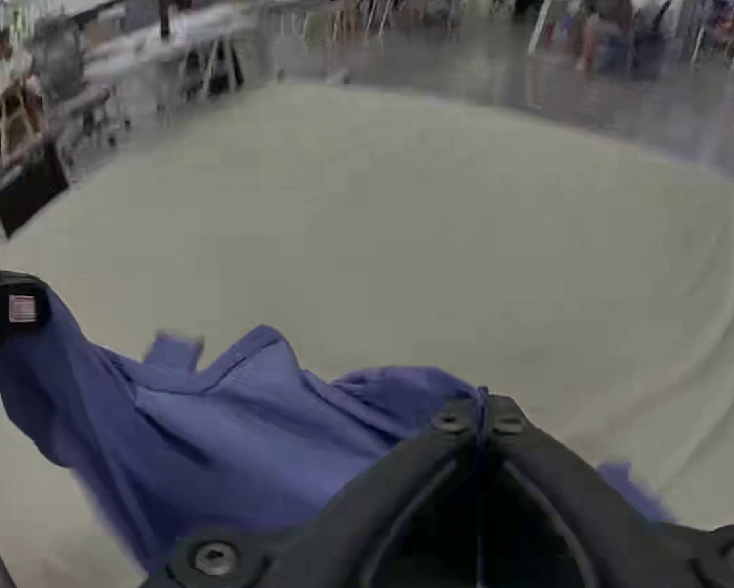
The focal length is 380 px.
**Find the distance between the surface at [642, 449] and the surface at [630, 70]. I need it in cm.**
I get 444.0 centimetres.

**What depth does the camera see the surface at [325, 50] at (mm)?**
It's 3685 millimetres away.

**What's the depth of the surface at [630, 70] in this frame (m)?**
It's 2.935 metres away.

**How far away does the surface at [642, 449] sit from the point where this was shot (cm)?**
Its depth is about 33.1 centimetres.

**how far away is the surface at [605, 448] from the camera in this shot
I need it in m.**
0.345 metres or so.

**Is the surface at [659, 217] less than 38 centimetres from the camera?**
nope

